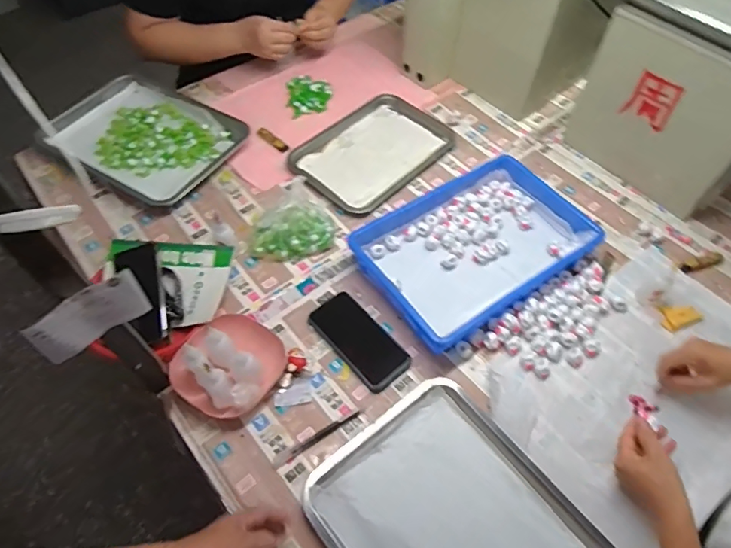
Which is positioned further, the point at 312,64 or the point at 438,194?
the point at 312,64

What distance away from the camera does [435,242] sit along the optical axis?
0.822 meters

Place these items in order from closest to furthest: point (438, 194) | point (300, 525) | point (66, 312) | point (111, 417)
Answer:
point (66, 312)
point (300, 525)
point (438, 194)
point (111, 417)

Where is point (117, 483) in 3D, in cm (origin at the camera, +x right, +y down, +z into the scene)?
(-61.8, 52.3, 124.1)

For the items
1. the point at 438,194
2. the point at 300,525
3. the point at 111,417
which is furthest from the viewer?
the point at 111,417

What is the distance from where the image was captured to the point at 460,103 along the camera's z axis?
3.405 feet

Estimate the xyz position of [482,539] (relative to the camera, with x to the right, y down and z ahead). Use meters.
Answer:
(0.146, 0.328, 0.599)

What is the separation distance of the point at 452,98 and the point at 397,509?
2.670 ft

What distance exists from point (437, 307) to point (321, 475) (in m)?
0.297

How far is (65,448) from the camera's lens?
130.3 cm

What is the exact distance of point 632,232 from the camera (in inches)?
33.50

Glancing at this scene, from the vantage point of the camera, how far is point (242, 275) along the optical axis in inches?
30.89

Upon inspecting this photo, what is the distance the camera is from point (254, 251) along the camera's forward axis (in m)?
0.800

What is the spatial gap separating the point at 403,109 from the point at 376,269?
423mm

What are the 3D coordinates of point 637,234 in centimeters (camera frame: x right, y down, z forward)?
(48.2, -7.0, 84.7)

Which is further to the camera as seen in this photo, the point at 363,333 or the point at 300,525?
the point at 363,333

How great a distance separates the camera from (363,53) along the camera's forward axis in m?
1.097

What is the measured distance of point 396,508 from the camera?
0.614 metres

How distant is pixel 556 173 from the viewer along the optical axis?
933mm

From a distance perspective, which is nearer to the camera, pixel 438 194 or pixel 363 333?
pixel 363 333

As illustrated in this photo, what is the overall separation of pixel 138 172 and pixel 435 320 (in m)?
0.608

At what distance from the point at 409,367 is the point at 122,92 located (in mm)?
825

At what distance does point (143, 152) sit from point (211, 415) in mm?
540
